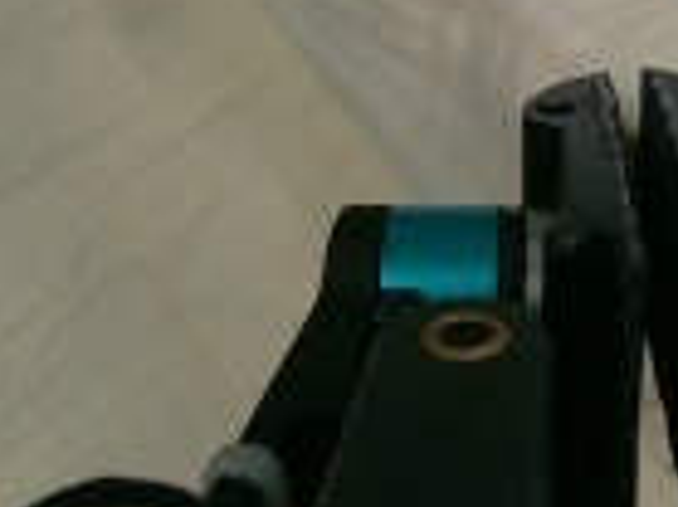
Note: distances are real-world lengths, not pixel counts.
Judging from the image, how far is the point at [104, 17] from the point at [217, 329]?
approximately 9.6 cm
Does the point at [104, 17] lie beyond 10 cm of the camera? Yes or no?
yes
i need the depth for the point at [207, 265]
approximately 21.8 cm
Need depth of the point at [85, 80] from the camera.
approximately 25.4 cm
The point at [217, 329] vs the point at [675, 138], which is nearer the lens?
the point at [675, 138]
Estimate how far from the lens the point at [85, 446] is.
approximately 20.6 cm
